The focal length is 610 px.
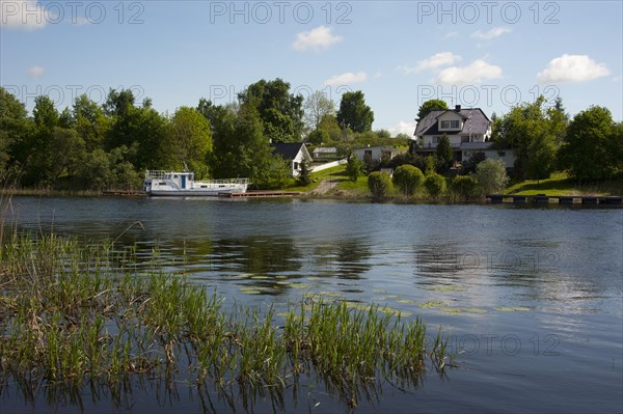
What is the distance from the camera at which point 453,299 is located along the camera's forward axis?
1833 cm

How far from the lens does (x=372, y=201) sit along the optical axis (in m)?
78.6

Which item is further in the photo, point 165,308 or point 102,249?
point 102,249

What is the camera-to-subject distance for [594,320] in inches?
648

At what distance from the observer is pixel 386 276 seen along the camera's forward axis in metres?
22.5

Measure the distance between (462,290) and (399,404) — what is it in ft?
36.0

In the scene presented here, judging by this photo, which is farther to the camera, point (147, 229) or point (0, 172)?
point (147, 229)

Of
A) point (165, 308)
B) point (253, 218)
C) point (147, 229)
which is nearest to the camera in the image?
point (165, 308)

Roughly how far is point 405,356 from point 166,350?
4.30m

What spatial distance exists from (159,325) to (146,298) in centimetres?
280

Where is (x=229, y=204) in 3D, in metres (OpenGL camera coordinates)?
(-9.76, 0.25, -72.56)

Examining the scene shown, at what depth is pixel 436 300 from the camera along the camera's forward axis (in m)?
18.0

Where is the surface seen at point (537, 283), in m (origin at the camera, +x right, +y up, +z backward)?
(8.14, -2.77, -21.83)

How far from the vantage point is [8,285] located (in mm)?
15148

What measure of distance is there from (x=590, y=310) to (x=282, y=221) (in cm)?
3246

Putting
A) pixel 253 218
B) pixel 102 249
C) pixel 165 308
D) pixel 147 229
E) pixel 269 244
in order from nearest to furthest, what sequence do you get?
1. pixel 165 308
2. pixel 102 249
3. pixel 269 244
4. pixel 147 229
5. pixel 253 218

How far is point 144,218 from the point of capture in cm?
4912

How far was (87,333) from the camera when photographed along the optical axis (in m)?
10.4

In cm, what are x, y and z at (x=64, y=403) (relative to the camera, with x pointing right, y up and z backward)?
(-375, -298, -920)

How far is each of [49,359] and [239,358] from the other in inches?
126

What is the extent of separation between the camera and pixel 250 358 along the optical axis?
10156 mm

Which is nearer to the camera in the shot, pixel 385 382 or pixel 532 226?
pixel 385 382

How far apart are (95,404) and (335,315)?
4248mm
